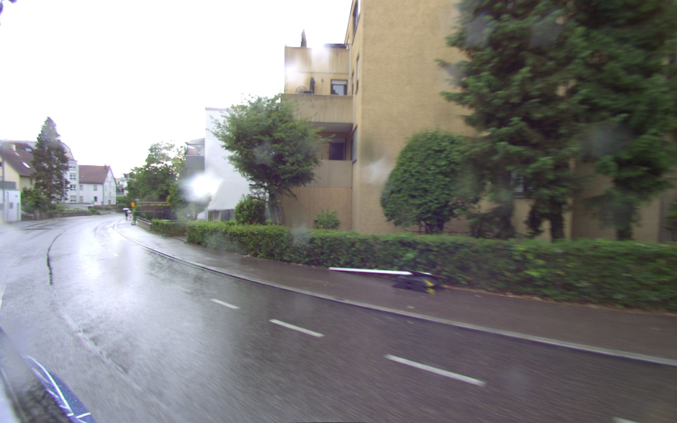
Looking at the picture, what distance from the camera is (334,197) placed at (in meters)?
15.5

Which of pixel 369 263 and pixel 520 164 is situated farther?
pixel 369 263

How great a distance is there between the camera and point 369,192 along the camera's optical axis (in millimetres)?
13054

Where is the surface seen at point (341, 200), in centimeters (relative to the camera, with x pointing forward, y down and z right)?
(1551, -44, 34)

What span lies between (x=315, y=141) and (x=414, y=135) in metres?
3.91

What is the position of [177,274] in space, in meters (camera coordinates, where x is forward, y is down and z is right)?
(22.94, 4.09, -10.16)

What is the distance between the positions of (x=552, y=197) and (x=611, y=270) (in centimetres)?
251

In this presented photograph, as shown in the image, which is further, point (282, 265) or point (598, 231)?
point (282, 265)

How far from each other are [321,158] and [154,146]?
70650 mm

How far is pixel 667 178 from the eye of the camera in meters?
6.06

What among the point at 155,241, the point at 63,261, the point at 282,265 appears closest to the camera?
the point at 282,265

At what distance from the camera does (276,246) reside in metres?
10.8

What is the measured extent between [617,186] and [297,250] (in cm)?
755

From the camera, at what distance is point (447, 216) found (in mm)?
9513

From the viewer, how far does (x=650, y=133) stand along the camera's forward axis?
604 centimetres

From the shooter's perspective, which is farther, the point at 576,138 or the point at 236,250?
the point at 236,250

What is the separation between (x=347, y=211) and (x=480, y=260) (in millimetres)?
9185

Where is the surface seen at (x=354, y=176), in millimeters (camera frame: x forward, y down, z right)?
(14504, -1360, 891)

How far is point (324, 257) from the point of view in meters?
9.24

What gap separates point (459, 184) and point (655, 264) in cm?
480

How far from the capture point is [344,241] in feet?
28.4

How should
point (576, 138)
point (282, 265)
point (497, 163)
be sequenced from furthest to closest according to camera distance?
point (282, 265), point (497, 163), point (576, 138)

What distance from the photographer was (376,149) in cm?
1303
